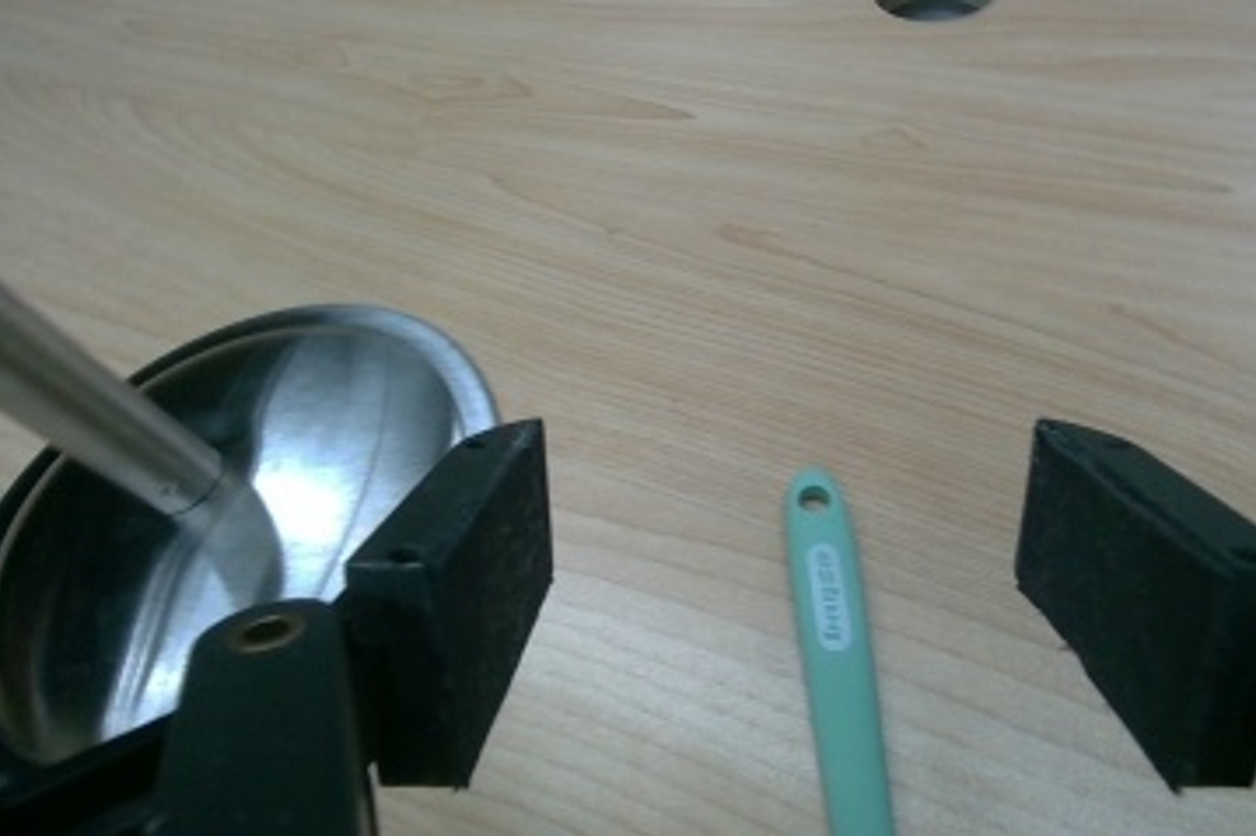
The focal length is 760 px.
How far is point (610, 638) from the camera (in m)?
0.171
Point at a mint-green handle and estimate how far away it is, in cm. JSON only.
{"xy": [844, 659], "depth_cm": 15.6}
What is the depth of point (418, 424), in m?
0.210
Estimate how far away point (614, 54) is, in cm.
31.1
